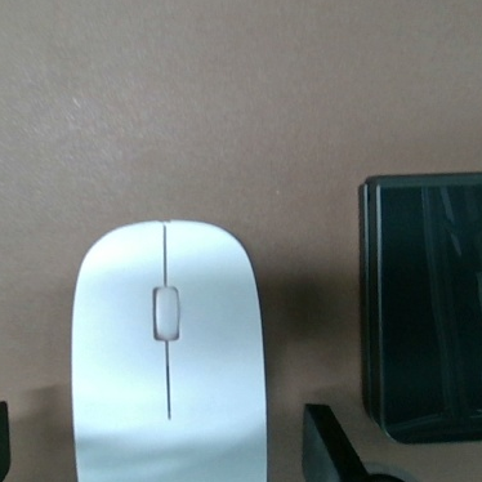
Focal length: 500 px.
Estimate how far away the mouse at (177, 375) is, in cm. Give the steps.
True span ≈ 5.9 cm
Edges: (71, 375), (264, 375)
Apparent span = 264 − 71 = 193 px
Distance = focal length × true span / apparent span = 500 × 5.9 / 193 = 15.3 cm
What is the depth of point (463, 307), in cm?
15.3
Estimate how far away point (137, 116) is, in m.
0.165
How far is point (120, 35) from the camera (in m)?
0.164
